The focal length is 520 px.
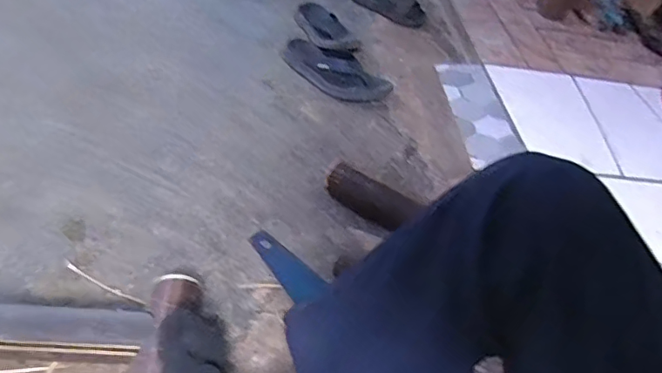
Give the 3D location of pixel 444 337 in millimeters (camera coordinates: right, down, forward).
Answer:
(97, 130, 445)

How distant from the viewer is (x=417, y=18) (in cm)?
144.5

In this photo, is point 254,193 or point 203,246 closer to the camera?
point 203,246

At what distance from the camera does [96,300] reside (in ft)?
2.31

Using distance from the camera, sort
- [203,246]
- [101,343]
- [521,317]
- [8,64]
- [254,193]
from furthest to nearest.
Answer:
1. [8,64]
2. [254,193]
3. [203,246]
4. [101,343]
5. [521,317]

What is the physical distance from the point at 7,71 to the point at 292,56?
57.7 centimetres

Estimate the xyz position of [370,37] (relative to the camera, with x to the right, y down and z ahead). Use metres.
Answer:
(0.103, -0.389, 1.348)

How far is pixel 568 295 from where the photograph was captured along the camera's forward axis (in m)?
0.40

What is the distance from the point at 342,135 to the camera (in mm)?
1048

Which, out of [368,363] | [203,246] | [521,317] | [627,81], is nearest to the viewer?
[521,317]

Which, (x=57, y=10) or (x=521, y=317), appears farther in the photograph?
(x=57, y=10)

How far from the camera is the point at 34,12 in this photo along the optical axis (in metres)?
1.16

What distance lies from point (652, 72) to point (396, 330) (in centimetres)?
125.8

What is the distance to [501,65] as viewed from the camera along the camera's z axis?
1252mm

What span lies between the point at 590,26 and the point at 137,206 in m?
1.36

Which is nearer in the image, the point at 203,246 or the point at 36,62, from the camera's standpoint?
the point at 203,246

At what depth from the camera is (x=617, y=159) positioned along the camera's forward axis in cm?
103.9

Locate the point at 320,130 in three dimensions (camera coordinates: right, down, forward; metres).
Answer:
(-0.022, -0.114, 1.054)

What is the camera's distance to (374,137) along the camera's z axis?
106.0 centimetres

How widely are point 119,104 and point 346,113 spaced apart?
1.473 feet

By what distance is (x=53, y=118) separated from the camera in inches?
37.27

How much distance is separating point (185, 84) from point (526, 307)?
2.874 ft

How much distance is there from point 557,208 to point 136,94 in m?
0.87
